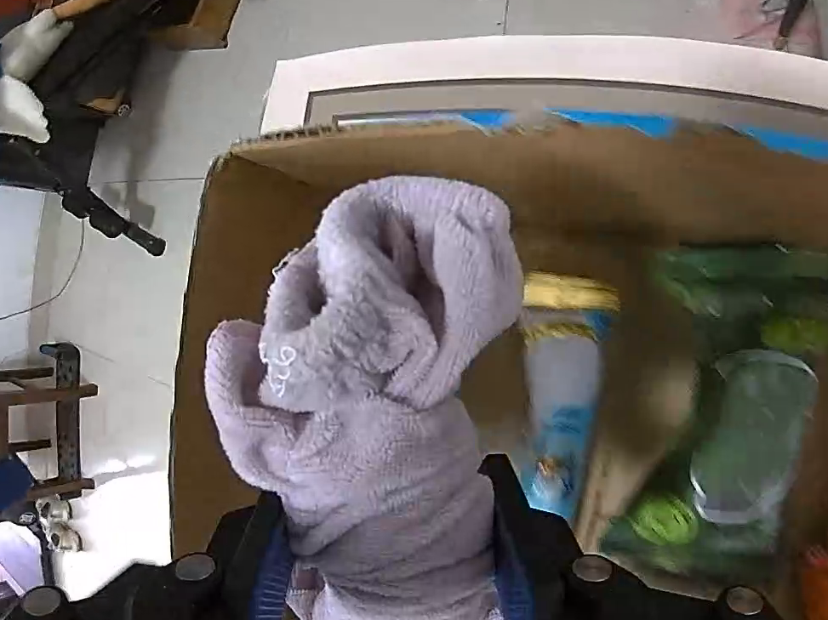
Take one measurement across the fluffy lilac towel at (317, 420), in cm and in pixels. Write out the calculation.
Physical size ≈ 5.0 cm
Endpoints: (213, 420), (474, 422)
Size in the image = √((474 − 213)² + (422 − 420)²) = 261 px
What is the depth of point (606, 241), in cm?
20.1
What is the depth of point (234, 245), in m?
0.17
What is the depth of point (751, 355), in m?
0.14
